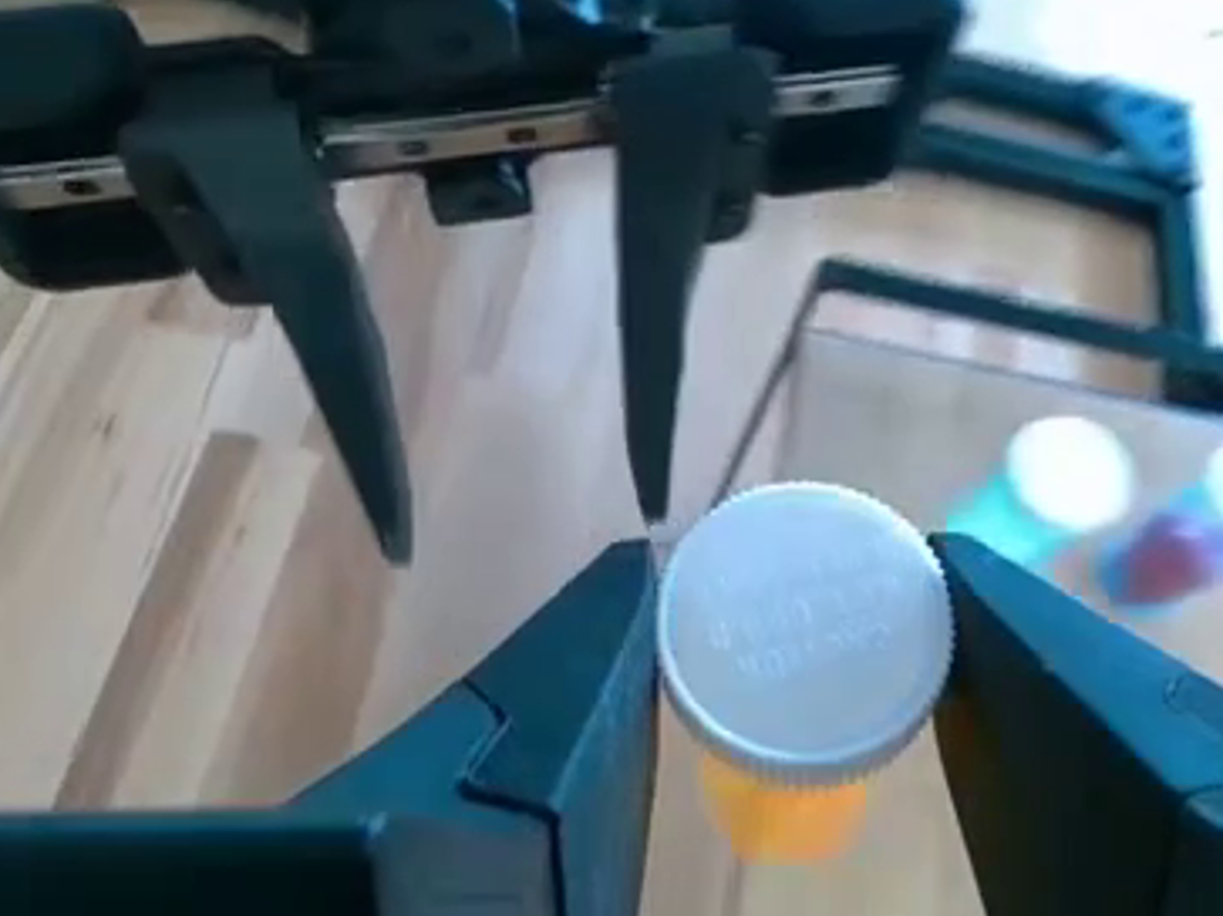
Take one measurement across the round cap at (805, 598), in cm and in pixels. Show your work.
Physical span ≈ 2.6 cm
Edge pixels: (805, 483), (805, 782)
Span in pixels = 782 - 483 = 299 px
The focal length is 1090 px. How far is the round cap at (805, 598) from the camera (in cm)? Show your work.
Depth = focal length · physical span / span in pixels = 1090 · 2.6 / 299 = 9.5 cm
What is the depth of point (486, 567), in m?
0.418
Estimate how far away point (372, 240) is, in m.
0.479
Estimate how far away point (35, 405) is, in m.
0.417
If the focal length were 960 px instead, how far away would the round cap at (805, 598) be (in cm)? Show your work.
Depth = focal length · physical span / span in pixels = 960 · 2.6 / 299 = 8.3 cm
